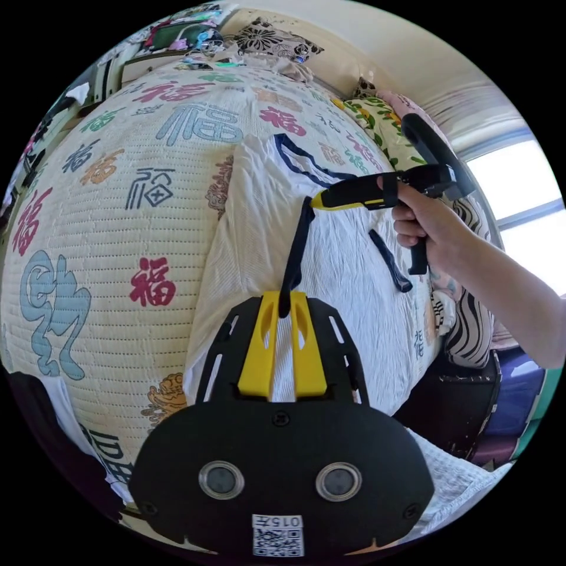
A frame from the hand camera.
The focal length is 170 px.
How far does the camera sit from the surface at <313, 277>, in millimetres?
198mm.

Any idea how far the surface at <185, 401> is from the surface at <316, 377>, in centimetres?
13.6cm.

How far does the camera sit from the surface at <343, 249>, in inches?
9.4in.

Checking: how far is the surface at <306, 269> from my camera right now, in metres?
0.195m.

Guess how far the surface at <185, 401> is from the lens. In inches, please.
4.5in.

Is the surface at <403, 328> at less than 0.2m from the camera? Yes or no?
No.

